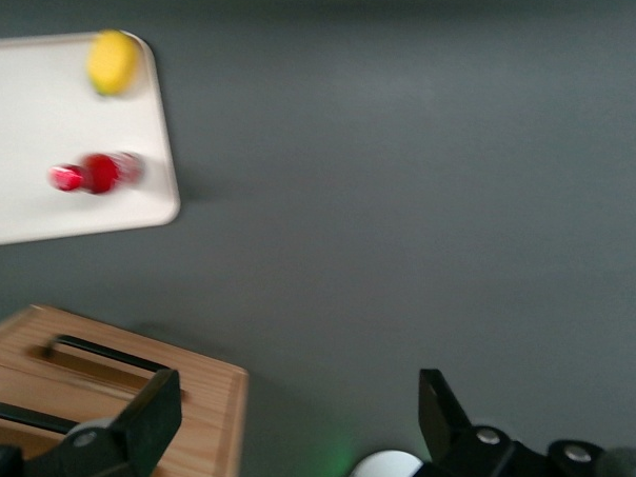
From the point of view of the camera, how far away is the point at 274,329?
668 mm

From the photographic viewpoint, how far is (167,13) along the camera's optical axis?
0.548 meters

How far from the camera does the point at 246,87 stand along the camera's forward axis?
581 mm

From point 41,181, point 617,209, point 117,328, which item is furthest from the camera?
point 617,209

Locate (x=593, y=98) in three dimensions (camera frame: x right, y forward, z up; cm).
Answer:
(44.3, 64.3, 22.5)

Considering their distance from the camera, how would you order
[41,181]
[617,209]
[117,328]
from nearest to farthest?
[41,181]
[117,328]
[617,209]

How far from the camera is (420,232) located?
2.165 ft

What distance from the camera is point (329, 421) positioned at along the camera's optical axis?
718mm

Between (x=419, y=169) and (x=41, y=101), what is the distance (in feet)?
1.806

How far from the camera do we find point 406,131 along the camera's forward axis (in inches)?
24.45

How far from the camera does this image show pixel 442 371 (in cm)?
72.3

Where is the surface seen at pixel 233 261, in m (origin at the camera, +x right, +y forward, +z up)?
(-0.132, 0.636, -0.036)

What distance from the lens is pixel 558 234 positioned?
68.9 cm

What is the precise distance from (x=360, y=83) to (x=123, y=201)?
390 millimetres

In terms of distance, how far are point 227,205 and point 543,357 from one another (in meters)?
0.628

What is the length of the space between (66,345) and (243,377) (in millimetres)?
258

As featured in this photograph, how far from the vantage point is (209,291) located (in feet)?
2.105

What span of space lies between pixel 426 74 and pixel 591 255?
1.420 ft

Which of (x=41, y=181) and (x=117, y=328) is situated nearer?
(x=41, y=181)

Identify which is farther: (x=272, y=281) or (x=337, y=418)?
(x=337, y=418)

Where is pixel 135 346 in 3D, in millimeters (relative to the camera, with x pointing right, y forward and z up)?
(-271, 601, -161)

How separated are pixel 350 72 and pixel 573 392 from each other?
2.356 ft

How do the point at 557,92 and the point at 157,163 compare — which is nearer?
the point at 157,163
